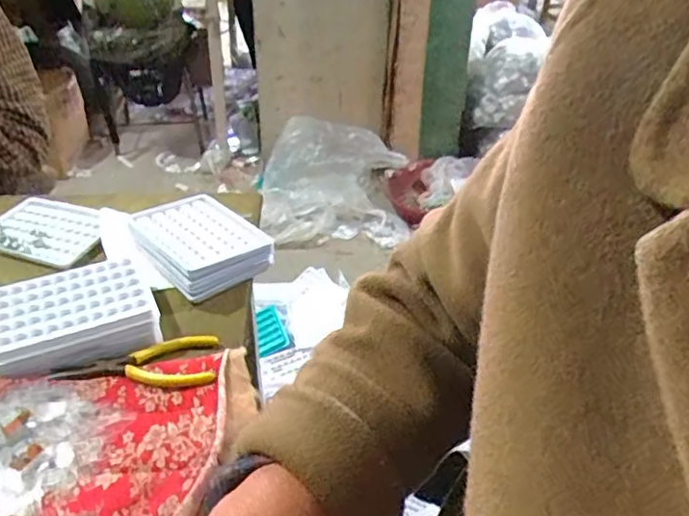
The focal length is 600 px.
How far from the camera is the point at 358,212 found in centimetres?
201.8

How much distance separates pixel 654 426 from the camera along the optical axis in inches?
6.68

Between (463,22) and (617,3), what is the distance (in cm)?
185.0

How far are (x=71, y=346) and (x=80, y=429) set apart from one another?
77 mm

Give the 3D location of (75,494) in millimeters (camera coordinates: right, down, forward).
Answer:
(-167, 147, 366)

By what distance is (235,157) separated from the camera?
239.4 centimetres

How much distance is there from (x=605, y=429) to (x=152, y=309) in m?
0.384

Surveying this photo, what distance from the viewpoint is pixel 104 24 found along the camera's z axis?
1820 mm

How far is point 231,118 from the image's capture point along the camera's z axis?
99.94 inches

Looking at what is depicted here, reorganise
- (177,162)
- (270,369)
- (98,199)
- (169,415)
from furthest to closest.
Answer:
(177,162)
(270,369)
(98,199)
(169,415)

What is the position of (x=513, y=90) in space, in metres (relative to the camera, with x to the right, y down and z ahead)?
(0.551, -0.551, 1.999)

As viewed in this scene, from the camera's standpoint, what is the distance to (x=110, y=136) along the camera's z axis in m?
2.405

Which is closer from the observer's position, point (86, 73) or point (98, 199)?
point (98, 199)

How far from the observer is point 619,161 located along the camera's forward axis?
19.0cm

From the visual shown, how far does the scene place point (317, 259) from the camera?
1882mm

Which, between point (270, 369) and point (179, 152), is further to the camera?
point (179, 152)

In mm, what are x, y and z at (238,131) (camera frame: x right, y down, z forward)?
(-441, -526, 2476)

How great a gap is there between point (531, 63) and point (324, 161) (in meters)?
0.737

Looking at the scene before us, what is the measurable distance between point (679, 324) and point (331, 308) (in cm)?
96.8

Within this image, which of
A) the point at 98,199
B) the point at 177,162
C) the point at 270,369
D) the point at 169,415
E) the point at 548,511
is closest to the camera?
the point at 548,511

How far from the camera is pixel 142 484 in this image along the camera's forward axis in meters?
0.374

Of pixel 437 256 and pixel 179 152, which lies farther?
pixel 179 152

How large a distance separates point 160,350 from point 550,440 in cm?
37.2
